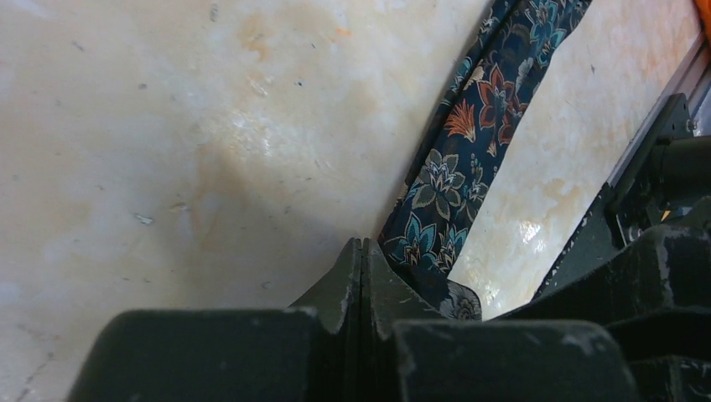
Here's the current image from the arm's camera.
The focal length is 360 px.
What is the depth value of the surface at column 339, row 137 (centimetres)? 14.9 centimetres
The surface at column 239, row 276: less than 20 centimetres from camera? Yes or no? yes
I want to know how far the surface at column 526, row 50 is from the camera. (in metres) 0.198 metres
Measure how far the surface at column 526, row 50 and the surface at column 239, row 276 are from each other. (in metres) 0.187 metres
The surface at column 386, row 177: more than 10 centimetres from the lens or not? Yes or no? yes
